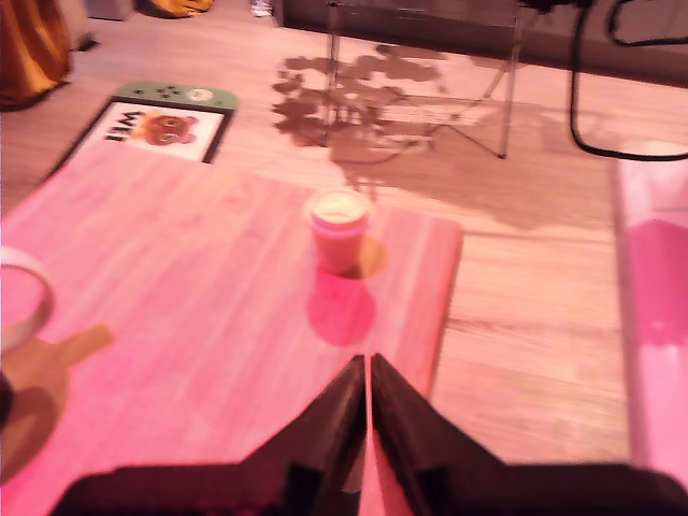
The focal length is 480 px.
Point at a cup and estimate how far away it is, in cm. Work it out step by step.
Location: (338, 212)
Edge pixels: (338, 188), (338, 273)
Apparent size = 273 - 188 = 85 px
True size ≈ 4.8 cm
Depth = focal length × true size / apparent size = 480 × 4.8 / 85 = 27.1 cm
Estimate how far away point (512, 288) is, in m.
1.25
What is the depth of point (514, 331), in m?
1.16
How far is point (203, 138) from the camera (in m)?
1.59
